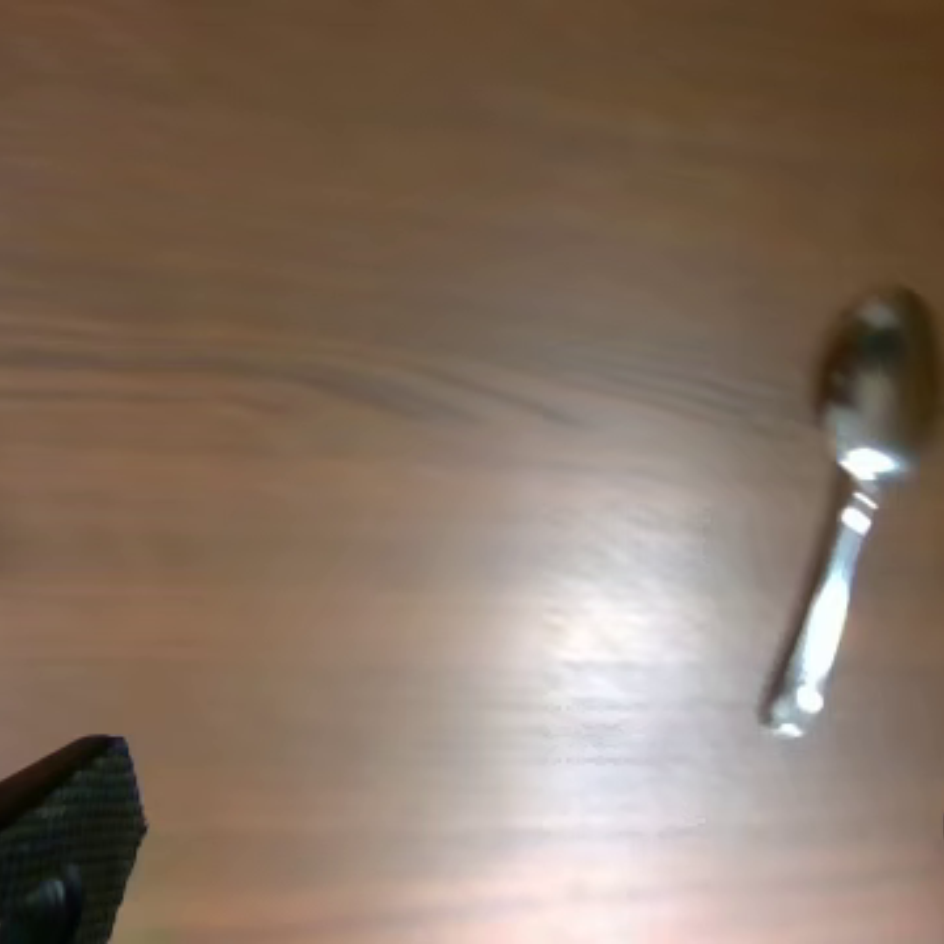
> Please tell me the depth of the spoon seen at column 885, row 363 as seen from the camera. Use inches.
11.5
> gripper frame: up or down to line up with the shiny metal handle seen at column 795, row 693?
down
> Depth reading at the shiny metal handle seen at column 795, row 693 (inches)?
14.1
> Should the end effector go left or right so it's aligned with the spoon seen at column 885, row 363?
right
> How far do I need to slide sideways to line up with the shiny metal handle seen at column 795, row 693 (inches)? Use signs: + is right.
+4.3
